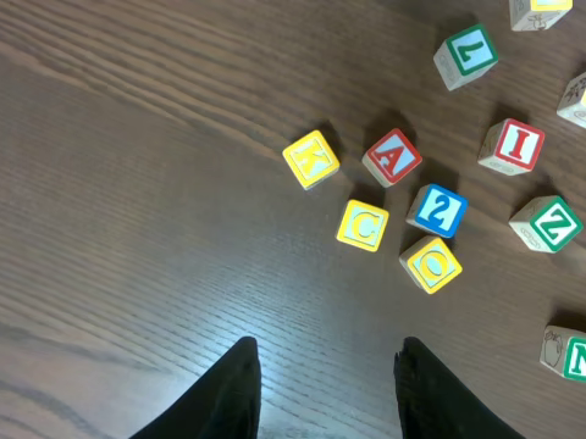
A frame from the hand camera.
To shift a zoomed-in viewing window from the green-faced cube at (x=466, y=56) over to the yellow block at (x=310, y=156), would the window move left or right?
left

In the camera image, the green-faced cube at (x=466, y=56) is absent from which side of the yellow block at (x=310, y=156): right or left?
left

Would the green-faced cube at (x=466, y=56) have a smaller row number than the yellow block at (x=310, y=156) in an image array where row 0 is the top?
yes

